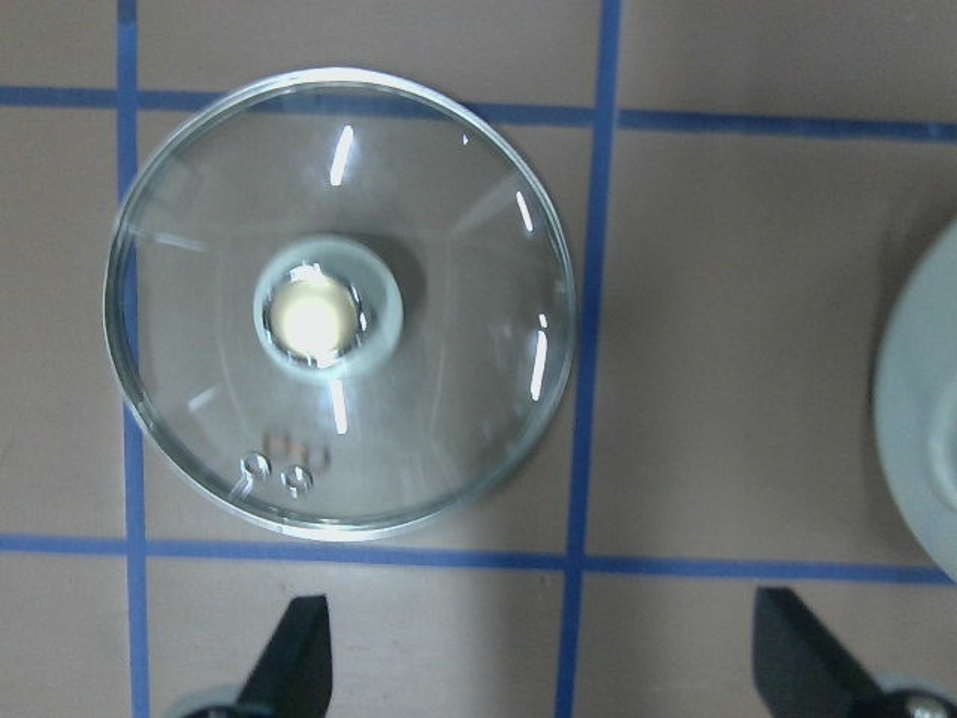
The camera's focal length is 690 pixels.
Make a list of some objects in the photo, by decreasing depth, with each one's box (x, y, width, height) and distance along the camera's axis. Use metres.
white plate: [875, 223, 82, 354], 0.345 m
clear glass lid: [105, 69, 469, 471], 0.310 m

